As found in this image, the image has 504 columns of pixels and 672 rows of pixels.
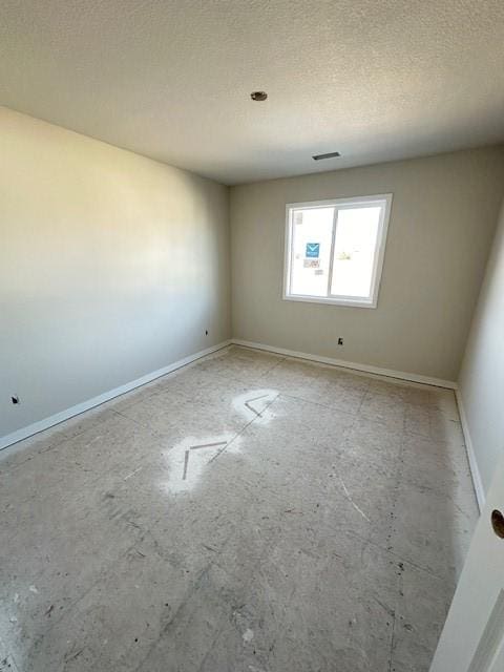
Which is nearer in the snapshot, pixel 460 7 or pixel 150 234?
pixel 460 7

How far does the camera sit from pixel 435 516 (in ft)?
5.54

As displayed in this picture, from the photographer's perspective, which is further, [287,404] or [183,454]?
[287,404]

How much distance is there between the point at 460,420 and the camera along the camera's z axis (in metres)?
2.65

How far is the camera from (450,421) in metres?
2.64

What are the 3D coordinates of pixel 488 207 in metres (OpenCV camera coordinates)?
(2.37, -1.29, 2.72)

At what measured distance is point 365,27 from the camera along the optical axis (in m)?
1.25

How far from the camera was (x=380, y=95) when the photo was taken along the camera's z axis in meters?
1.77

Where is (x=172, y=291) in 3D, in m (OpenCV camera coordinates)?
(-1.05, -0.59, 3.60)

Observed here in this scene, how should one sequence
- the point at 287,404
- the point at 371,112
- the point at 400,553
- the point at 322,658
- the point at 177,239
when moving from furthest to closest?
1. the point at 177,239
2. the point at 287,404
3. the point at 371,112
4. the point at 400,553
5. the point at 322,658

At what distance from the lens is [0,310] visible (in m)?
2.11

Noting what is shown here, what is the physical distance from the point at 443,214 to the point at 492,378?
1884 mm

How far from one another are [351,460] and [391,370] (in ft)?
6.07

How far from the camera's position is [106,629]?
3.79ft

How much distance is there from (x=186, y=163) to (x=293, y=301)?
226 cm

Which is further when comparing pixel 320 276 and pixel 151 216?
pixel 320 276

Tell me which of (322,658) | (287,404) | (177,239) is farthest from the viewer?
(177,239)

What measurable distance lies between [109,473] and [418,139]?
378cm

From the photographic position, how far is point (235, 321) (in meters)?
4.80

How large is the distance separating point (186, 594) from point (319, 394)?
2.21 meters

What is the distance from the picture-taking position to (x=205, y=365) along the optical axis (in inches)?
154

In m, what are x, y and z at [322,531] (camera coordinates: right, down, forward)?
(0.41, 1.14, 1.58)

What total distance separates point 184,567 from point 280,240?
377 centimetres
